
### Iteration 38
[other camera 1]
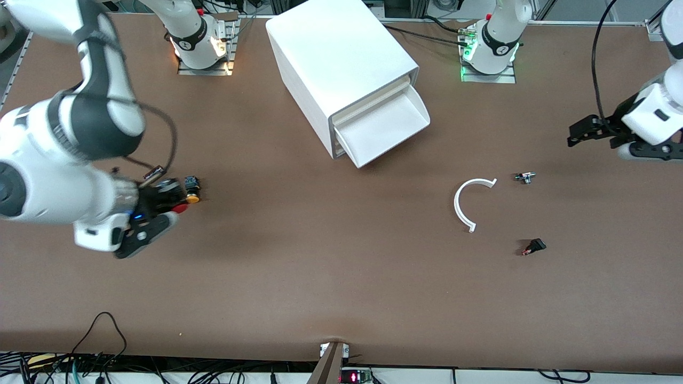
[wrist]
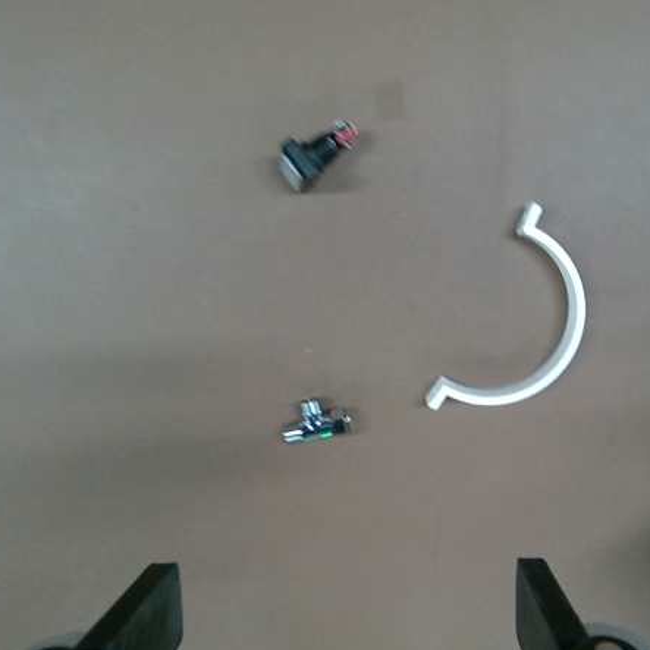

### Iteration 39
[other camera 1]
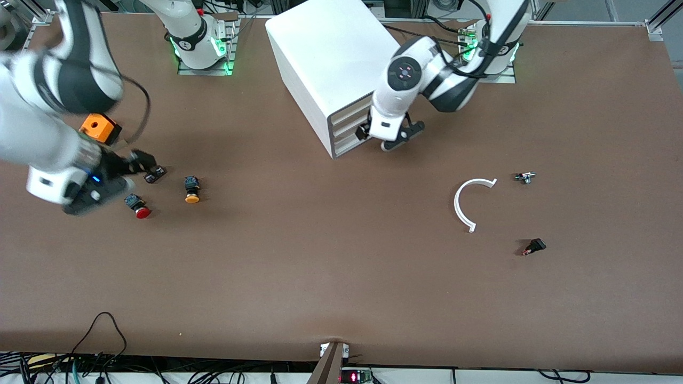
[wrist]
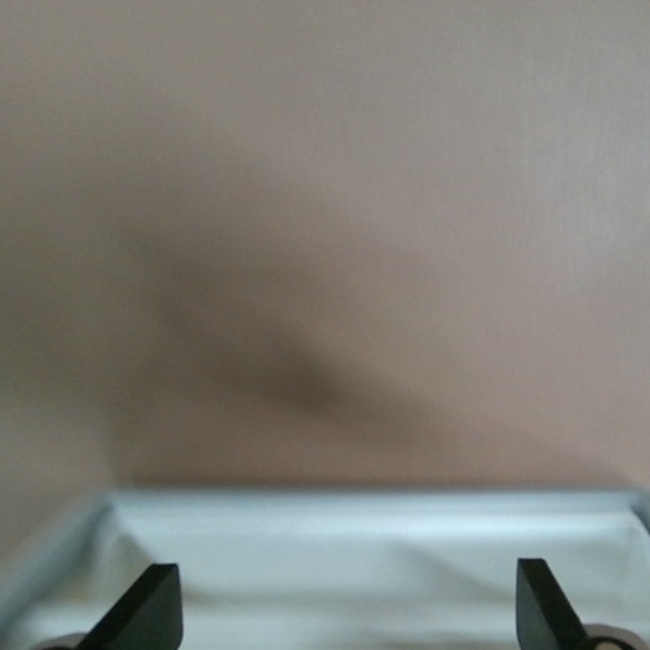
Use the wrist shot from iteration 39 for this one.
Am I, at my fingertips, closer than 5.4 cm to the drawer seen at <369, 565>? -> Nope.
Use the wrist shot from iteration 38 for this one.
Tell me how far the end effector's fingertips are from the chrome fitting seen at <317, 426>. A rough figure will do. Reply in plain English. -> Distance from the fingertips to the chrome fitting seen at <317, 426>: 34 cm.
